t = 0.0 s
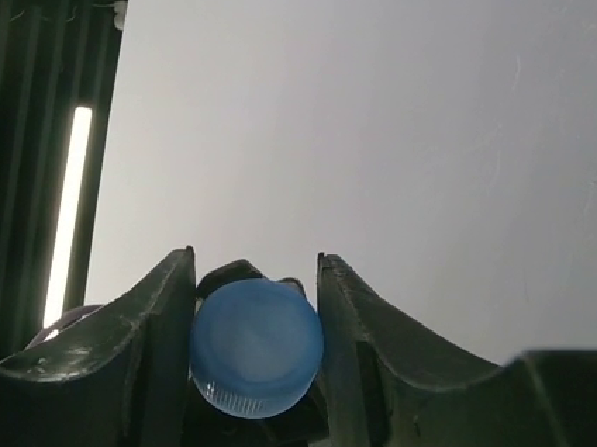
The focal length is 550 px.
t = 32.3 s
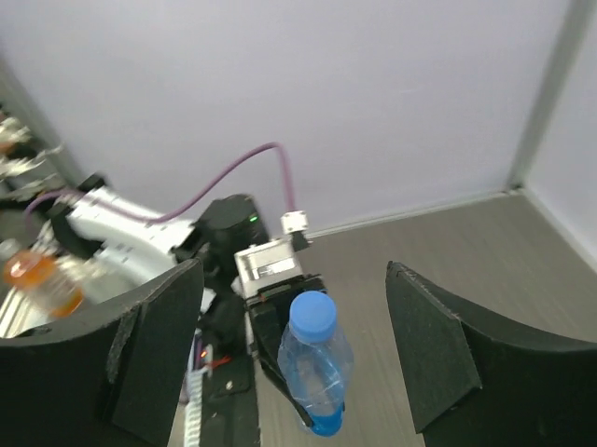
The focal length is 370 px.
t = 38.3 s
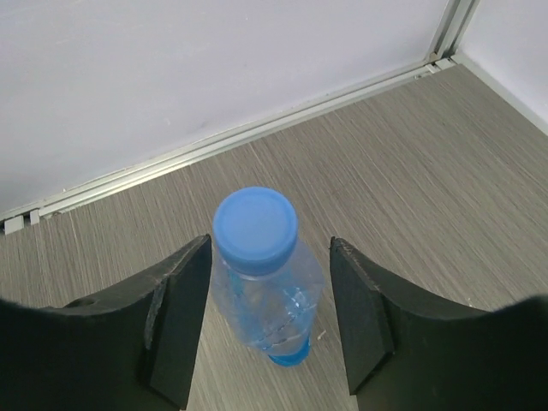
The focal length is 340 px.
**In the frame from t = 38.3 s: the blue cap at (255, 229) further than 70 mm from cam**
yes

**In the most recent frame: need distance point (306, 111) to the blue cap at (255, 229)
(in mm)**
Estimated: 370 mm.

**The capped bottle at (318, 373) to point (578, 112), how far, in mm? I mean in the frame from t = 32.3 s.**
About 792 mm apart.

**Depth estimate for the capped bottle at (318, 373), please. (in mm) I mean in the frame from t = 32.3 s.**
Depth: 270 mm.

